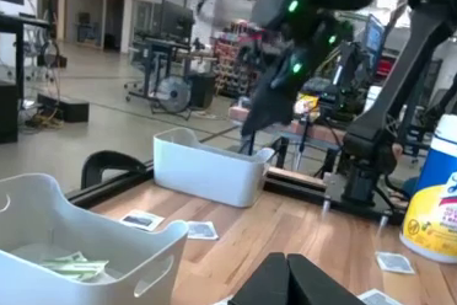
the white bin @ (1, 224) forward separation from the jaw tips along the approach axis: 10.5 in
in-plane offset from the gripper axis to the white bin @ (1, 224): 10.3 in left, then 3.6 in down
